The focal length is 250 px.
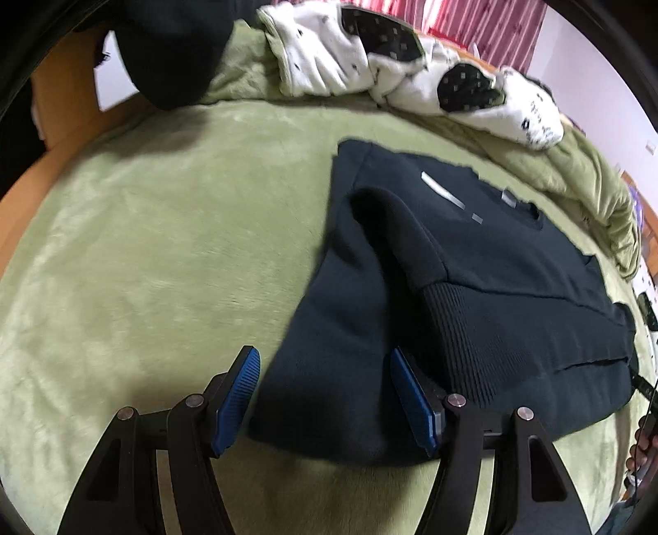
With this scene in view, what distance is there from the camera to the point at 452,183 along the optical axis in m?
0.252

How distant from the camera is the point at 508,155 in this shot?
15.24 inches

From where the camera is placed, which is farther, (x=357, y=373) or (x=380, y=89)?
(x=380, y=89)

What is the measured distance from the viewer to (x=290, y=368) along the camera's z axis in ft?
0.377

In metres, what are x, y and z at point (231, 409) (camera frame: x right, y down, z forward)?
(-0.032, 0.042, 0.075)

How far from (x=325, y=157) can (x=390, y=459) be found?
0.278 meters

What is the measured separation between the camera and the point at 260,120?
0.303 metres

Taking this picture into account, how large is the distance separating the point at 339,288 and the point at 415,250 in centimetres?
4.7

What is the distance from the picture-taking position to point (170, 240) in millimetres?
158

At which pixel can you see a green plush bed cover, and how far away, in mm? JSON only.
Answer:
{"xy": [165, 247], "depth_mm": 154}

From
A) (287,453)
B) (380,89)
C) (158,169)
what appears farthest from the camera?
(380,89)

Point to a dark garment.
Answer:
[173, 50]

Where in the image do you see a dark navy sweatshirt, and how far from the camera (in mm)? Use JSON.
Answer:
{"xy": [473, 288], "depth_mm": 127}

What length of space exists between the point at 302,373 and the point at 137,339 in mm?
98

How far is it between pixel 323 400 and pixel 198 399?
56 millimetres

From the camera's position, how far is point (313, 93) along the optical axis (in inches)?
13.86

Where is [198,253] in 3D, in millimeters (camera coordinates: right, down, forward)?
(-86, -22, 156)

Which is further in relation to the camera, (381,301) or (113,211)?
(113,211)

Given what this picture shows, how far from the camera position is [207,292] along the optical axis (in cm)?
14.2

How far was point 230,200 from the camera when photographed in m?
0.191
